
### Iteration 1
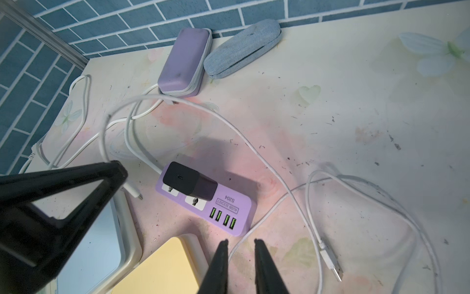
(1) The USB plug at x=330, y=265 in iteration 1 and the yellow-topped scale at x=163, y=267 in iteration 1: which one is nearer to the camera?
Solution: The USB plug

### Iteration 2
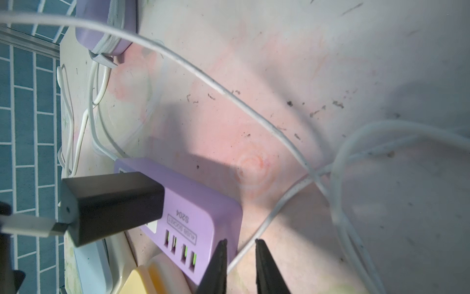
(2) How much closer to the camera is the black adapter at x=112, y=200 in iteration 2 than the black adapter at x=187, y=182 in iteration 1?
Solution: 0.091 metres
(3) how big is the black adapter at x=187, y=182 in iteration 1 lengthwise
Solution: 0.068 metres
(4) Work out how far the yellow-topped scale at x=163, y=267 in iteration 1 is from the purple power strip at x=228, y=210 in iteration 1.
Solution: 0.109 metres
